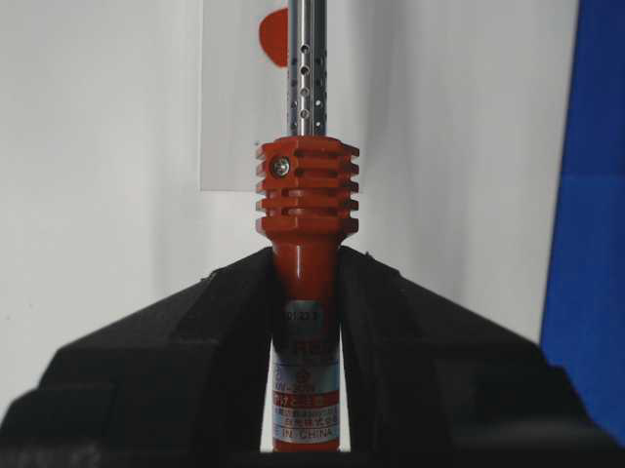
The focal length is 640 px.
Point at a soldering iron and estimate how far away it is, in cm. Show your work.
Pixel: (305, 253)
Edge pixels: (256, 225), (357, 227)
Size in the image = sqrt((357 - 256)**2 + (227 - 225)**2) = 101 px
True size ~ 2.4 cm
Depth = focal length * true size / size in the image = 640 * 2.4 / 101 = 15.2 cm
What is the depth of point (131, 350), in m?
0.078
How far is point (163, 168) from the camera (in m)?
0.216
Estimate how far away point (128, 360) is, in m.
0.076
